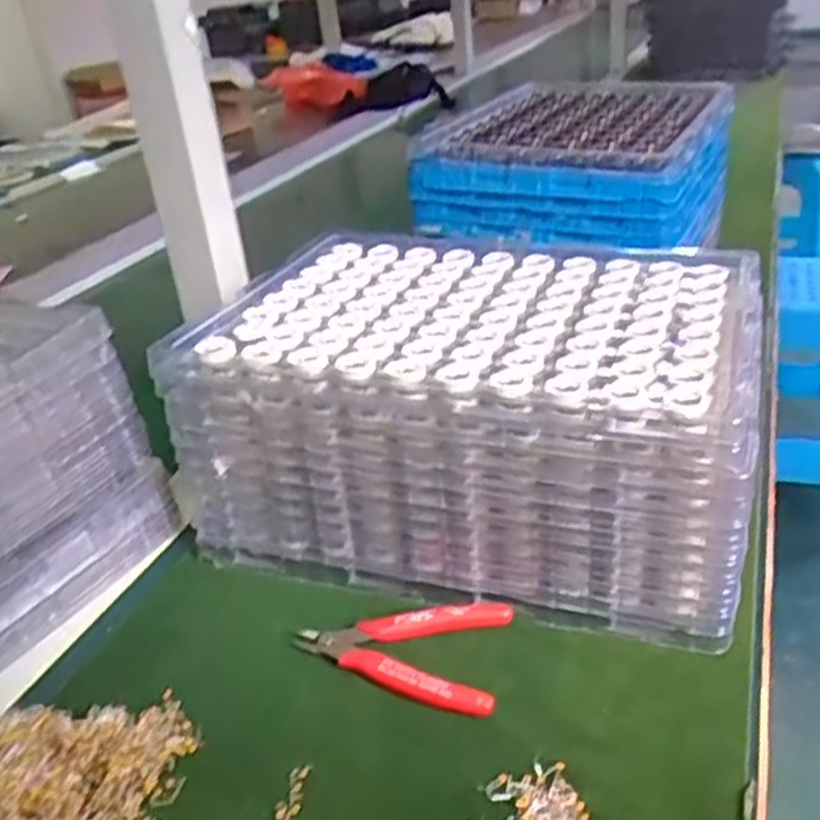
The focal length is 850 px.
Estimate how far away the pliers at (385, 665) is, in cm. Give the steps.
Edges: (294, 643), (514, 609)
Actual size across the view ~ 13.0 cm
Size in pixels = sqrt((514 - 294)**2 + (643 - 609)**2) = 223 px
Depth = focal length * actual size / size in pixels = 850 * 13.0 / 223 = 49.6 cm
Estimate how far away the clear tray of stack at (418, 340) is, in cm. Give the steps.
Edges: (148, 363), (760, 325)
Actual size across the view ~ 40.8 cm
Size in pixels = sqrt((760 - 148)**2 + (363 - 325)**2) = 613 px
Depth = focal length * actual size / size in pixels = 850 * 40.8 / 613 = 56.6 cm
